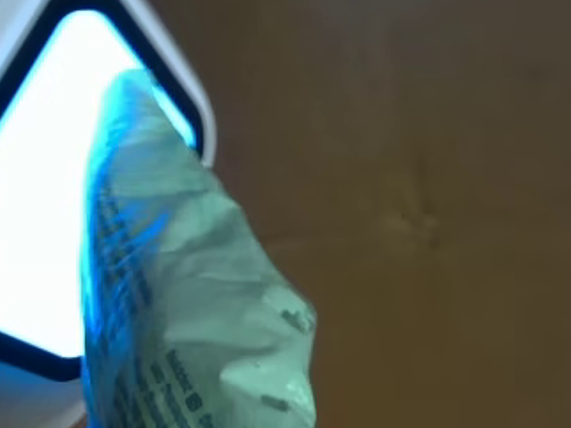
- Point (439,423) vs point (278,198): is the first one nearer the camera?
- No
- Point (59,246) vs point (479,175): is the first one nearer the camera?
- Yes
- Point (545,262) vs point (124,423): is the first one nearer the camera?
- No
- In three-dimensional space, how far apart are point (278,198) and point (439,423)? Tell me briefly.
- Point (278,198) and point (439,423) are 5.8 inches apart.
